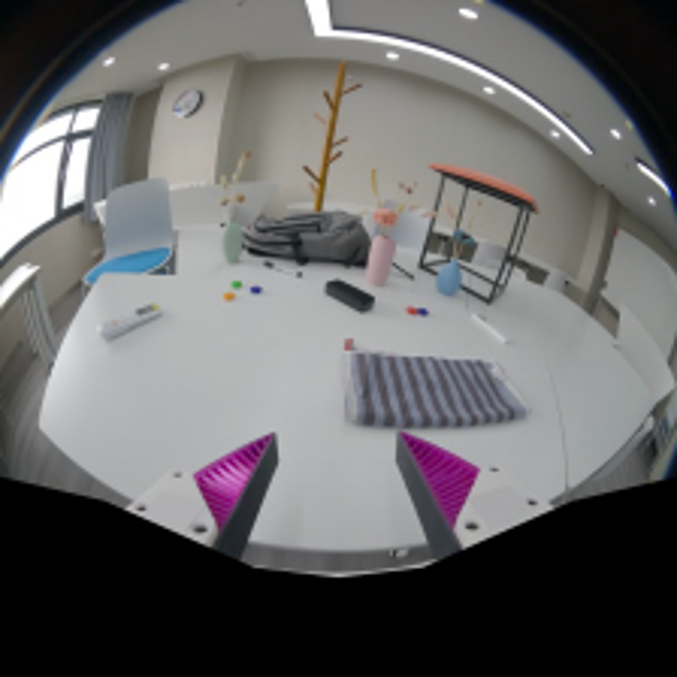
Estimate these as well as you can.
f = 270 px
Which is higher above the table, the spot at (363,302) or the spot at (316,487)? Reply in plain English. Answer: It's the spot at (363,302).
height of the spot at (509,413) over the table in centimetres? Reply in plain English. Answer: It's 2.1 cm up.
